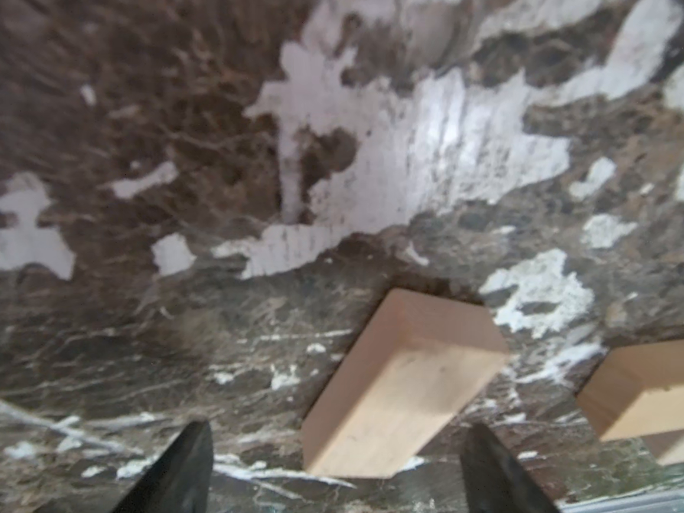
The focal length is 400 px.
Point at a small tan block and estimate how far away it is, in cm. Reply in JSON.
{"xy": [430, 350], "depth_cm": 8.3}
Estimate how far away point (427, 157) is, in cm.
7.2
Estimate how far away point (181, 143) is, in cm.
6.4
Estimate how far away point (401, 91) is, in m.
0.064
